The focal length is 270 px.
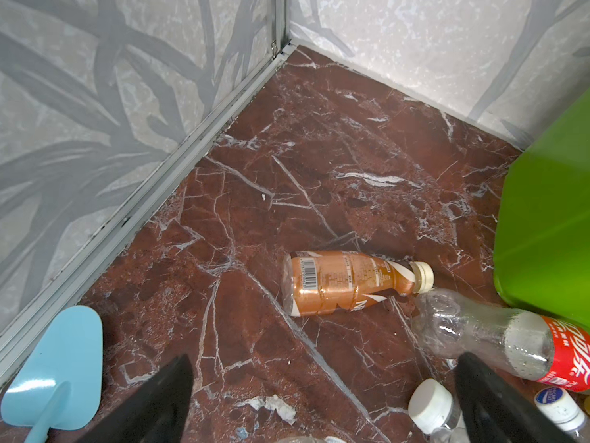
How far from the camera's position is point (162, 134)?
399 millimetres

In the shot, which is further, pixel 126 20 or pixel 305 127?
pixel 305 127

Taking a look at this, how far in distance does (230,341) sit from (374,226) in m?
0.207

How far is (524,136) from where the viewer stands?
0.425 metres

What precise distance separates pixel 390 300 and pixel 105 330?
29.3 centimetres

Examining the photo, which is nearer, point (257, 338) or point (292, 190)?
point (257, 338)

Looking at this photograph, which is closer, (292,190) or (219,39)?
(292,190)

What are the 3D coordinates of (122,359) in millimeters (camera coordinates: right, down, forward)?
(-158, 120, 271)

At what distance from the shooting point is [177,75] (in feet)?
1.237

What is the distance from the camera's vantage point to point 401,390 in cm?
26.4

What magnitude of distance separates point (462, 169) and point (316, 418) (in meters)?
0.368

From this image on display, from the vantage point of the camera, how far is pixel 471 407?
0.079 metres

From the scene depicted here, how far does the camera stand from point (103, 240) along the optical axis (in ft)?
1.208

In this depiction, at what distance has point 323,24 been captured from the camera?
472 millimetres

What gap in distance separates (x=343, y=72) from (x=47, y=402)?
52.6 cm

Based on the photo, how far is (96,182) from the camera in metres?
0.344

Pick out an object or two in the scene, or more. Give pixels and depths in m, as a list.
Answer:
- brown-labelled bottle [341, 282]: 0.248 m
- blue scoop [56, 369]: 0.258 m

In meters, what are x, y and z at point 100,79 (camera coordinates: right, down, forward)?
(-0.196, -0.136, 0.295)
